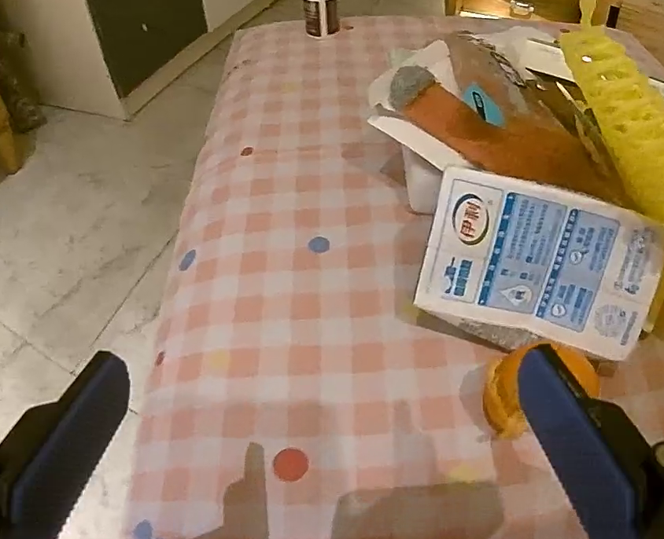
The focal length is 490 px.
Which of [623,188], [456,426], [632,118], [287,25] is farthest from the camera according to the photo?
[287,25]

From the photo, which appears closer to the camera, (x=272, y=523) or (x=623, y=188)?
(x=272, y=523)

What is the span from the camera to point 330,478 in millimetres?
188

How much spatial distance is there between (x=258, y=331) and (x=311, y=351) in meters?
0.029

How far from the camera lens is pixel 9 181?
972 millimetres

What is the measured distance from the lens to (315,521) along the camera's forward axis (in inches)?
6.95

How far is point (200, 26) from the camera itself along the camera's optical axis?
118.7 centimetres

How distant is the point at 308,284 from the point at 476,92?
0.135m

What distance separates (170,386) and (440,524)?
140mm

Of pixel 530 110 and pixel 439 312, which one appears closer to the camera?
pixel 439 312

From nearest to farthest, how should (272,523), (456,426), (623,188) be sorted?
(272,523)
(456,426)
(623,188)

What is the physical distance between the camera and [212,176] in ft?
1.046

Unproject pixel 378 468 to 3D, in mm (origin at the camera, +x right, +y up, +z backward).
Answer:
(19, -83, -189)

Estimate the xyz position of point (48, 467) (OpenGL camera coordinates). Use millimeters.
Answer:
(-49, -36, -70)

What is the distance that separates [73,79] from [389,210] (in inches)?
43.51

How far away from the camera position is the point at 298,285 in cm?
25.0

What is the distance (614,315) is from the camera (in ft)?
0.603

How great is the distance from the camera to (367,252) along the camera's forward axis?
0.260m

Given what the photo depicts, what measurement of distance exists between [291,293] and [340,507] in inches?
4.35

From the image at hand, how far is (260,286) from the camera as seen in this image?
25.0 cm

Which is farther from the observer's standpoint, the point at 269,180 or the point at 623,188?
the point at 269,180

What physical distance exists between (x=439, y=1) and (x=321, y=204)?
1.517 m

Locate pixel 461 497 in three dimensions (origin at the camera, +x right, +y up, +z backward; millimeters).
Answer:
(53, -94, -178)
